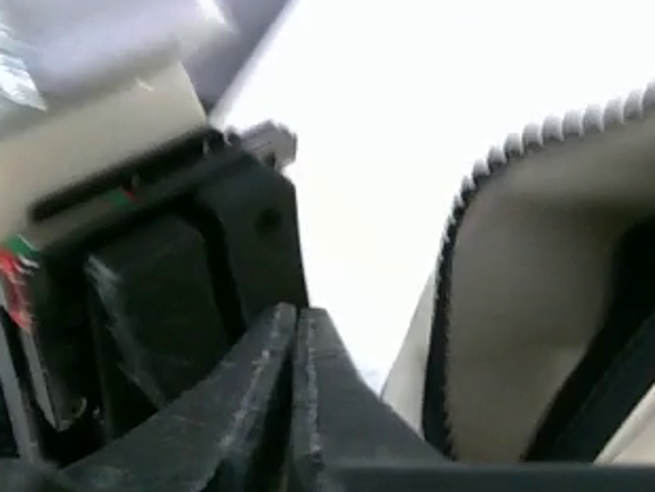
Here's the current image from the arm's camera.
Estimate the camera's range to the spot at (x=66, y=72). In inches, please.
5.2 in

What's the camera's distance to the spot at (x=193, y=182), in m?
0.175 m

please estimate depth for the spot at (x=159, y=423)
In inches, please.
3.6 in

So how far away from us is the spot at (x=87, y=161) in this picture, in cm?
17.1 cm

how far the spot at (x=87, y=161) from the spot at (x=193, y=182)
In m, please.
0.022 m

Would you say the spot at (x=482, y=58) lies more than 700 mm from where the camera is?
nope

